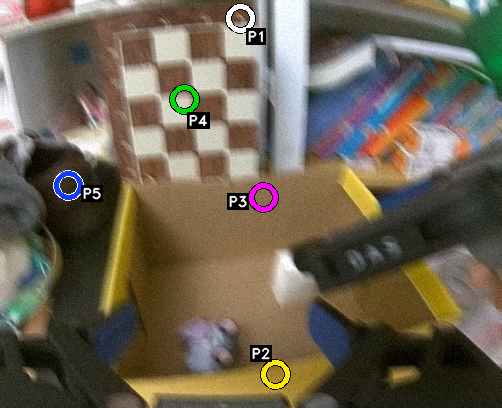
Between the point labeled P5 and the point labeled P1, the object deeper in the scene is the point labeled P5.
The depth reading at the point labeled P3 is 359 mm.
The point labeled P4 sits 299 mm from the camera.
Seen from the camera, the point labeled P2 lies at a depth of 170 mm.
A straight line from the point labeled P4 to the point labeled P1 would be 92 mm long.
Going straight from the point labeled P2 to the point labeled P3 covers 215 mm.
